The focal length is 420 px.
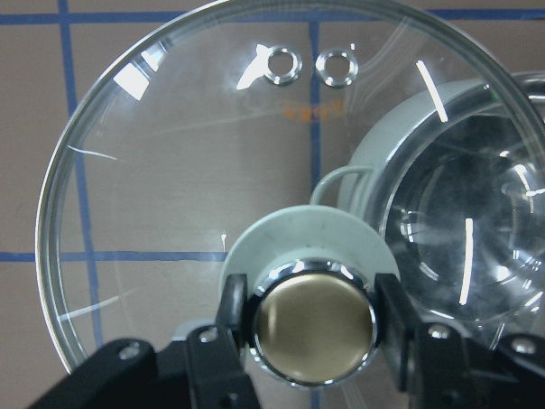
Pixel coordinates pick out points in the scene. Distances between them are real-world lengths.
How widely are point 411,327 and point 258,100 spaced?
0.33 m

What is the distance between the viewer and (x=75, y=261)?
45.3 cm

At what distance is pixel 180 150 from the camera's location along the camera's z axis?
0.42m

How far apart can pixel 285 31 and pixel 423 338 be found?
13.38 inches

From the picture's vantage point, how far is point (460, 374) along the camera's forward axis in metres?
0.09

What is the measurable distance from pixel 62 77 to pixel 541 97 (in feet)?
1.38

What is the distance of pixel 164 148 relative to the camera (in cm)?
42.5

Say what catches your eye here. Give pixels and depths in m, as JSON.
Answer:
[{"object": "lid", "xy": [167, 190], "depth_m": 0.433}]

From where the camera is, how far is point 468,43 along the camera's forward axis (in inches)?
6.81

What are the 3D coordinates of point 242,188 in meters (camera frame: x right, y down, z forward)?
(-0.031, -0.016, 0.429)

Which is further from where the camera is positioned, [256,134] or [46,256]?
[256,134]

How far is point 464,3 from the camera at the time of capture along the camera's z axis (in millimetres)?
381

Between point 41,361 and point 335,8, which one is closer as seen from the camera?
point 335,8

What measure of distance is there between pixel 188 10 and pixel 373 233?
1.090ft

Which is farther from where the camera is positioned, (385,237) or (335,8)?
(385,237)

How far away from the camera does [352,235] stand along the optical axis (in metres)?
0.15

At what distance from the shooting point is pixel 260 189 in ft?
1.40

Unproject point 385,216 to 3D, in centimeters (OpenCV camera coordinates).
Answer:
(6.1, 0.6, 22.6)
